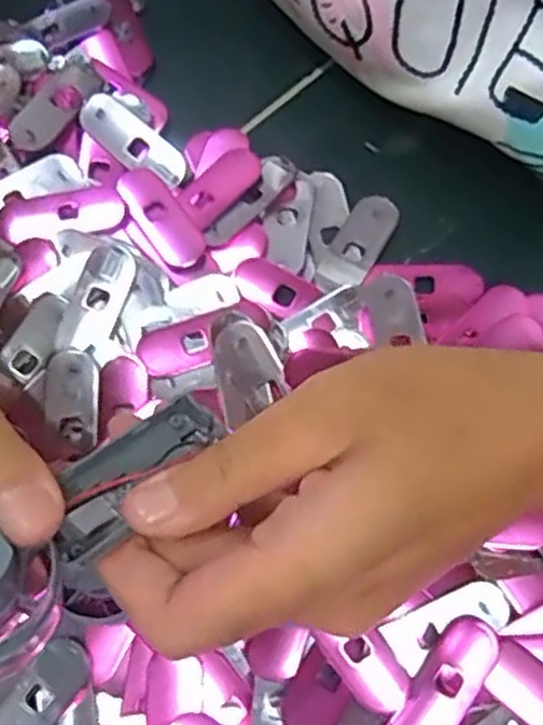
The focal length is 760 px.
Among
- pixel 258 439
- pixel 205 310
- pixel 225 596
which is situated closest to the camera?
pixel 225 596

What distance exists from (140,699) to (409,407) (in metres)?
0.14

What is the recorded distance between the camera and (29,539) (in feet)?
0.55

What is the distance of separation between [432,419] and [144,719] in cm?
14.5

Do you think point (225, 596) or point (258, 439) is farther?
point (258, 439)

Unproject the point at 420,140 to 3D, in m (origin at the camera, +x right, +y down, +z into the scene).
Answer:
(0.062, -0.091, 0.322)

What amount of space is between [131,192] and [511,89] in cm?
14.5

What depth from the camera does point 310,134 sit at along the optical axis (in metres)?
0.33

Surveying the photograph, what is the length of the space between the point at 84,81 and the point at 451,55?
0.15 metres

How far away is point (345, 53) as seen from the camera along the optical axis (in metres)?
0.30

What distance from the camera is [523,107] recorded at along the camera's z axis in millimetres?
266

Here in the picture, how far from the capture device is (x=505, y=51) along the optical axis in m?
0.27

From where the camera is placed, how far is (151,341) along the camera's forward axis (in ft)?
0.92

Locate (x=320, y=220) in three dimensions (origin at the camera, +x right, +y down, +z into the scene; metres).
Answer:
(0.020, -0.056, 0.310)

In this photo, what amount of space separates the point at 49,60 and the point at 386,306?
0.582ft

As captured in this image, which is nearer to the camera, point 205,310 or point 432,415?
point 432,415

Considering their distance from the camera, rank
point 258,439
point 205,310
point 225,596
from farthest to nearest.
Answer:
1. point 205,310
2. point 258,439
3. point 225,596

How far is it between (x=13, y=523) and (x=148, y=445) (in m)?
0.05

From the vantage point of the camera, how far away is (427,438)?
177 millimetres

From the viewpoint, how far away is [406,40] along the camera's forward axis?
0.913ft

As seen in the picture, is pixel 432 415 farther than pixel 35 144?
No

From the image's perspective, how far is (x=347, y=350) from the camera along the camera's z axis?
28.1cm

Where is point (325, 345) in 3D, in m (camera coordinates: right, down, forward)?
(0.020, -0.005, 0.283)
